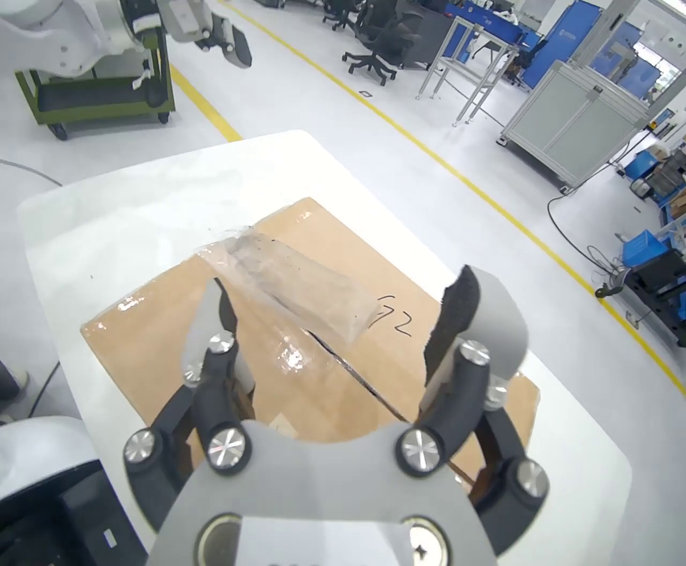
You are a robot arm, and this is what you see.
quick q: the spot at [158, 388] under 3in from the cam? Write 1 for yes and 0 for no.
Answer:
0
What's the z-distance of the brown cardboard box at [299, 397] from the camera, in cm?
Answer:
18.6cm
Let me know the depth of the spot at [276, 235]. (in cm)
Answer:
25.2cm
